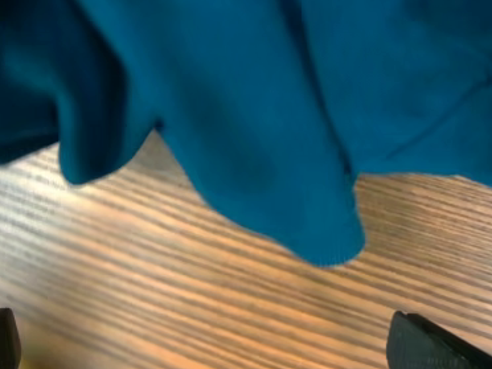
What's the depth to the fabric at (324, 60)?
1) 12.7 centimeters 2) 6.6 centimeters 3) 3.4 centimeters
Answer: 1)
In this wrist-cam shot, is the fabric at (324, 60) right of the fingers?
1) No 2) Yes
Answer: 2)
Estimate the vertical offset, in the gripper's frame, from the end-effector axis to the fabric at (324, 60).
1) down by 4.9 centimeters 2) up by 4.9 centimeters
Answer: 2)
